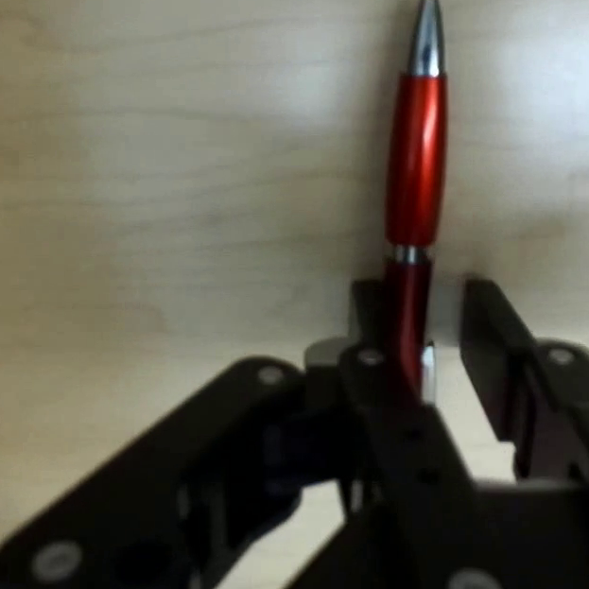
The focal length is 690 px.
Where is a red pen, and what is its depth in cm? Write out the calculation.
Pixel: (419, 127)
Opposite edges: (387, 192), (441, 197)
Size in pixels = √((441 − 387)² + (197 − 192)²) = 54 px
Actual size ≈ 1.2 cm
Distance = focal length × actual size ÷ size in pixels = 690 × 1.2 ÷ 54 = 15.3 cm
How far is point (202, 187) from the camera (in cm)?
17.0
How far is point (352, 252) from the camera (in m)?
0.173
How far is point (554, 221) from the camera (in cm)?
16.6
